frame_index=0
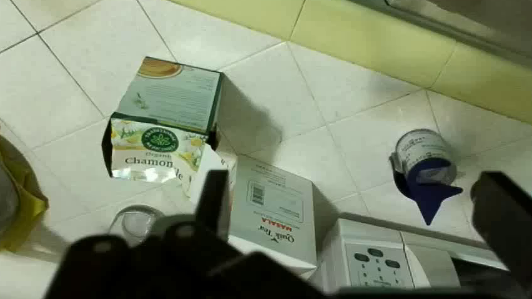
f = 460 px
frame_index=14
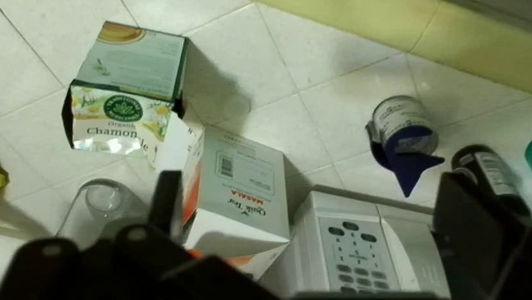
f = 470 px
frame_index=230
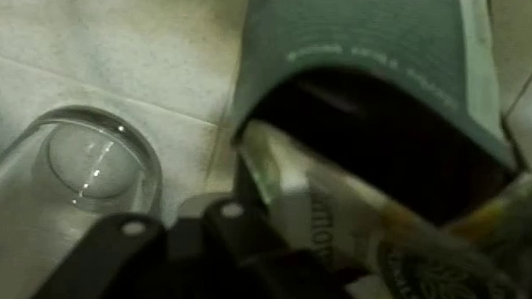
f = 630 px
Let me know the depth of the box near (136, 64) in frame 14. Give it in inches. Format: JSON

{"result_in": 15.0}

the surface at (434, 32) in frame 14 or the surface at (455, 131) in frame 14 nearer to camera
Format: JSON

{"result": "surface at (434, 32) in frame 14"}

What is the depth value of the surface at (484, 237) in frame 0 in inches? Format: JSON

{"result_in": 6.1}

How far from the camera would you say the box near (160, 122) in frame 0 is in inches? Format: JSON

{"result_in": 14.7}

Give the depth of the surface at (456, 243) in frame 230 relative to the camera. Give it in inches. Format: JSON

{"result_in": 5.7}

